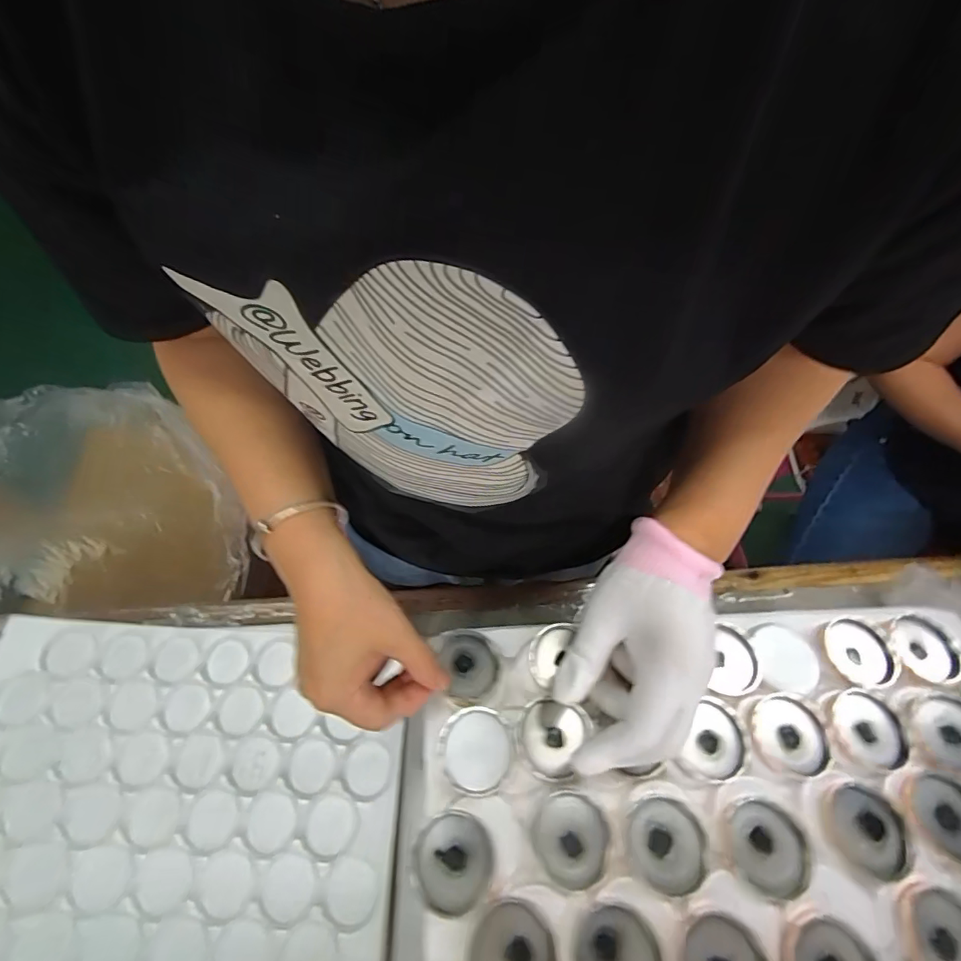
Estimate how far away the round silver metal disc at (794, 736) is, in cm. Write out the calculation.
Edge pixels: (787, 696), (787, 772)
Real size ≈ 5.0 cm
Apparent size = 772 − 696 = 76 px
Focal length ≈ 480 px
Depth = focal length × real size ÷ apparent size = 480 × 5.0 ÷ 76 = 31.6 cm
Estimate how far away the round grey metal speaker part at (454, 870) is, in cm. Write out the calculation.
Edge pixels: (454, 810), (454, 916)
Real size ≈ 6.2 cm
Apparent size = 916 − 810 = 106 px
Depth = focal length × real size ÷ apparent size = 480 × 6.2 ÷ 106 = 28.1 cm
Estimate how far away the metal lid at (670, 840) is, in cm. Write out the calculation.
Edge pixels: (666, 797), (666, 895)
Real size ≈ 5.8 cm
Apparent size = 895 − 797 = 98 px
Depth = focal length × real size ÷ apparent size = 480 × 5.8 ÷ 98 = 28.4 cm
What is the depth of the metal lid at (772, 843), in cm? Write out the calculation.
Edge pixels: (767, 802), (767, 896)
Real size ≈ 5.5 cm
Apparent size = 896 − 802 = 94 px
Depth = focal length × real size ÷ apparent size = 480 × 5.5 ÷ 94 = 28.1 cm
